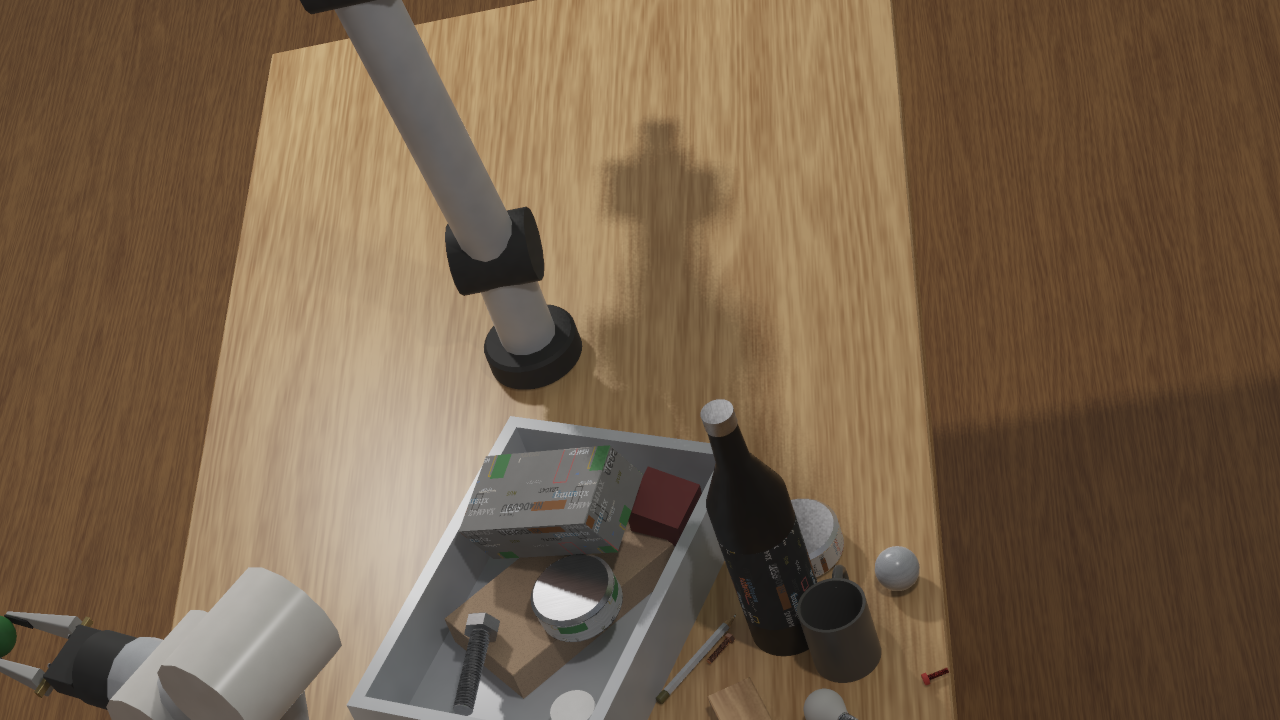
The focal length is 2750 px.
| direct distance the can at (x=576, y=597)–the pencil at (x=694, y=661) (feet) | 0.4 |
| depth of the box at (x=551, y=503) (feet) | 8.7 |
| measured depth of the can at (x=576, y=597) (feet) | 8.6 |
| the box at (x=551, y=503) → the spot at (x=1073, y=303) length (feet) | 4.8 |
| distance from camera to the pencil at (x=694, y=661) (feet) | 8.6 |
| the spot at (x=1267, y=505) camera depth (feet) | 11.7 |
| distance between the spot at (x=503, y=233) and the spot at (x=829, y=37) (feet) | 2.0 |
